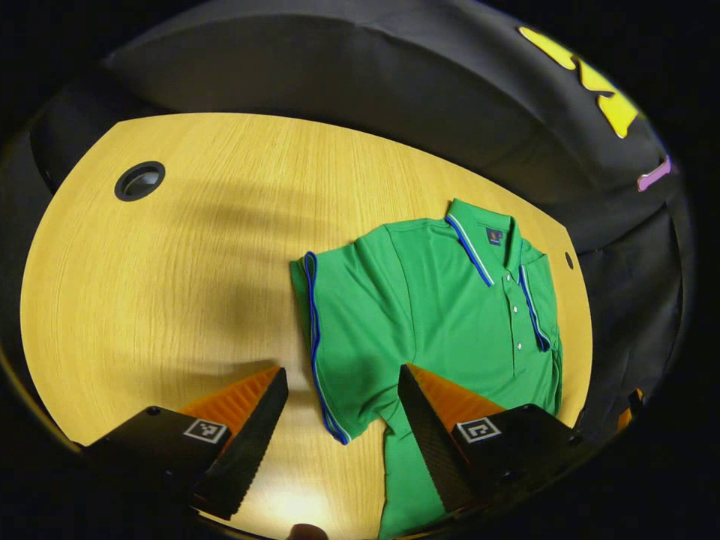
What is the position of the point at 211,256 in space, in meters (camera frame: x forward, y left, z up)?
(0.144, 0.103, 0.011)

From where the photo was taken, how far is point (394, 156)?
0.274m

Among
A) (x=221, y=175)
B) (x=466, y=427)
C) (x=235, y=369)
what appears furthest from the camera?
(x=221, y=175)

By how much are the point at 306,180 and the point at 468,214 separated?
0.196 m

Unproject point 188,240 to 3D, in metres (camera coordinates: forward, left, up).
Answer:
(0.140, 0.124, 0.025)

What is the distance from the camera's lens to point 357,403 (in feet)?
0.474

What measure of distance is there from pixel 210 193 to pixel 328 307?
5.68 inches

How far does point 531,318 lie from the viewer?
0.881ft

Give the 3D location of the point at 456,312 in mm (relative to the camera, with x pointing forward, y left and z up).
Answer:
(211, -92, -45)

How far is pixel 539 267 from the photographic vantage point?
31.8 centimetres

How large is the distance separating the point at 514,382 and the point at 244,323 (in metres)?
0.293

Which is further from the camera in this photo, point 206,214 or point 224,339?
point 206,214

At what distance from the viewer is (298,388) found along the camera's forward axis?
0.137 meters

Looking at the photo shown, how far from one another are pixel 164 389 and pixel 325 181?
0.236 m

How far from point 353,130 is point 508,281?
0.981ft

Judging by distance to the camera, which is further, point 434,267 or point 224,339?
point 434,267

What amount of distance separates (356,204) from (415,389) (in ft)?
0.587

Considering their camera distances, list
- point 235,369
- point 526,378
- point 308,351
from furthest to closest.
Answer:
point 526,378
point 308,351
point 235,369

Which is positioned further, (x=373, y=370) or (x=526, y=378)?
(x=526, y=378)

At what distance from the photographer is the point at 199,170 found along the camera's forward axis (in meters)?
0.163

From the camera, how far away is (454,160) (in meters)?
0.332

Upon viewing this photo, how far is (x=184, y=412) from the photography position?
0.215ft

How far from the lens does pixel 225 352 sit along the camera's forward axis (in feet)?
0.409
